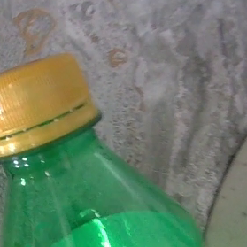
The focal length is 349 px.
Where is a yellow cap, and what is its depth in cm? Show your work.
Location: (31, 105)
Edges: (16, 67), (46, 143)
Apparent size = √((46 - 16)² + (143 - 67)²) = 82 px
True size ≈ 1.8 cm
Distance = focal length × true size / apparent size = 349 × 1.8 / 82 = 7.7 cm
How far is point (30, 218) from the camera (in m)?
0.085
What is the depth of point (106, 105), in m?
0.135
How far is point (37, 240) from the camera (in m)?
0.083
